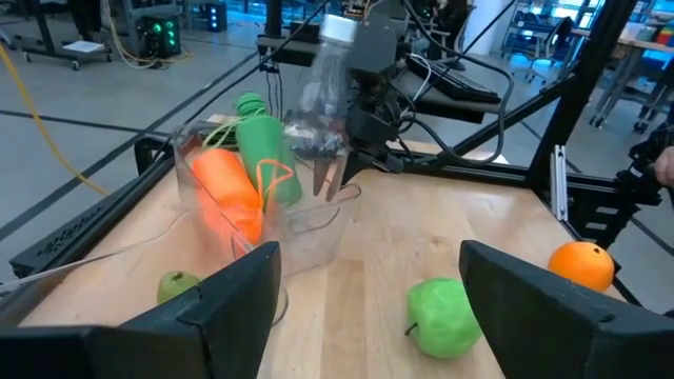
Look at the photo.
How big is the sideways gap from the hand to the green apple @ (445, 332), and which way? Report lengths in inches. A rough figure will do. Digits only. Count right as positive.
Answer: +4
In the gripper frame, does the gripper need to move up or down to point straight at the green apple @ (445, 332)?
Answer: down
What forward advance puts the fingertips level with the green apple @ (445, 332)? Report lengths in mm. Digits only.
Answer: 163
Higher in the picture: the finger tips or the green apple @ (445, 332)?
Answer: the finger tips
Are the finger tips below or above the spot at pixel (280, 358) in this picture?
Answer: above
